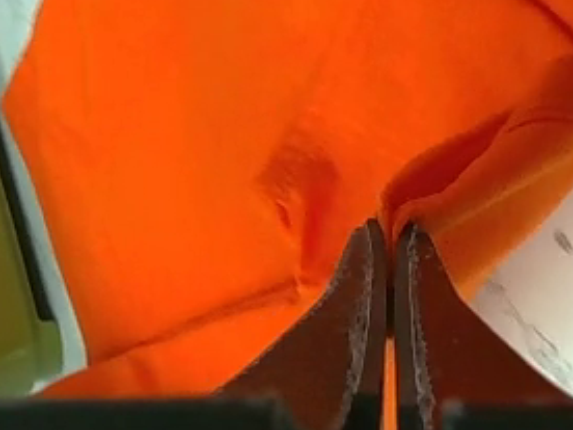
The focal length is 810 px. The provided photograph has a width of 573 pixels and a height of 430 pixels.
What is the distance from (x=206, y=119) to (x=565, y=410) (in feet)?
1.23

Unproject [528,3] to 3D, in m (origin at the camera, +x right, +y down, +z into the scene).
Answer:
(0.068, -0.060, 0.219)

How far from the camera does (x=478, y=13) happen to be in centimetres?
23.4

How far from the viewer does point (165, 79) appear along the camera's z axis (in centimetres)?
42.8

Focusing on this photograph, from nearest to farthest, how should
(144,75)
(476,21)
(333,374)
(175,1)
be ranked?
(333,374) < (476,21) < (175,1) < (144,75)

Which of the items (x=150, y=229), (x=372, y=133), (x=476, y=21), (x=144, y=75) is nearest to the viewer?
(x=476, y=21)

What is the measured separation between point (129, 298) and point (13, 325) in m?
0.21

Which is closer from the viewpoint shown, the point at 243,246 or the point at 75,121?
the point at 243,246

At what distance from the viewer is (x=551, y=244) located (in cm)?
24.3

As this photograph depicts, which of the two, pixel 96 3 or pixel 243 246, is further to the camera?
pixel 96 3

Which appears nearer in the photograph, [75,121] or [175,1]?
[175,1]

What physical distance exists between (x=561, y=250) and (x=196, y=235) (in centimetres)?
24.1

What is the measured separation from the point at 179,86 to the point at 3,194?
1.196 ft

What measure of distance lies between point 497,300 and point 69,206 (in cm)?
39.3

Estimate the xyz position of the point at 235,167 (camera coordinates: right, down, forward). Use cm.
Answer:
(-2.3, -2.3, 38.9)

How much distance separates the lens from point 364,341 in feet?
0.31

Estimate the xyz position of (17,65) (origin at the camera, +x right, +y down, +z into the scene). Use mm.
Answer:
(-189, -107, 599)

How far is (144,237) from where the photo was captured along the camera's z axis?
0.50 m

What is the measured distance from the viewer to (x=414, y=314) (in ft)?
0.34

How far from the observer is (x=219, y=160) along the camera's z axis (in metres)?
0.40

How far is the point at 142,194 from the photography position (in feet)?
1.61

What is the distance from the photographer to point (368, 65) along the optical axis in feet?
0.93

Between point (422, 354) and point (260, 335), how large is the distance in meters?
0.32
